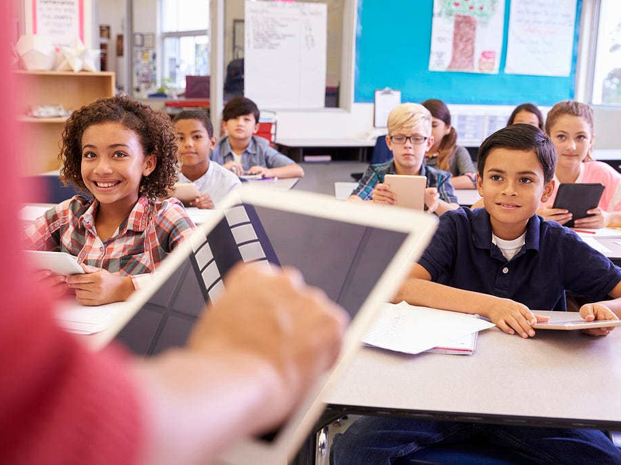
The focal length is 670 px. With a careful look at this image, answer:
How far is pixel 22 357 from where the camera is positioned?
0.27 metres

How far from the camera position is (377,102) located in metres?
6.79

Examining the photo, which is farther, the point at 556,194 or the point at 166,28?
the point at 166,28

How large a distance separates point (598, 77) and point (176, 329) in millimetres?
7885

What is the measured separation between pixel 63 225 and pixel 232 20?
196 inches

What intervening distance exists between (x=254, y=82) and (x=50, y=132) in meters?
2.28

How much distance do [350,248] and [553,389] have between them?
86 centimetres

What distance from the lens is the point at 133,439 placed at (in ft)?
0.98

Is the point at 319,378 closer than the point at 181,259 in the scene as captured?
Yes

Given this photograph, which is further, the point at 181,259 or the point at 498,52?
the point at 498,52

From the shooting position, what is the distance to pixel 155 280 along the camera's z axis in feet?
2.07

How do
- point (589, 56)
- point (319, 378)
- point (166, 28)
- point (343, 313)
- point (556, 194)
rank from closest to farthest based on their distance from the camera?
1. point (319, 378)
2. point (343, 313)
3. point (556, 194)
4. point (589, 56)
5. point (166, 28)

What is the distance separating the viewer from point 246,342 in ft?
1.22

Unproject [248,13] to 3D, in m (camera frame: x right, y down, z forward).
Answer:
(-0.60, -2.13, 6.48)

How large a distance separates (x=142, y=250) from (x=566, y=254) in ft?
4.05

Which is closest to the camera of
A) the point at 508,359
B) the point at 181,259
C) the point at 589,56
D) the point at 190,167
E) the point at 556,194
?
the point at 181,259

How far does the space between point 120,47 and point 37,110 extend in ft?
19.9

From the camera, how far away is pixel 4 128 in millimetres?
273

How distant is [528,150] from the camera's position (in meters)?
2.07

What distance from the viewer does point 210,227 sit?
0.66 meters

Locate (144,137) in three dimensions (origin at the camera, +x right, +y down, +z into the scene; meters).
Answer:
(-0.51, -0.29, 2.03)

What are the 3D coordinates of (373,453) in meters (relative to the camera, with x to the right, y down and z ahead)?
(0.14, 0.50, 1.52)

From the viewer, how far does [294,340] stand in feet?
1.23
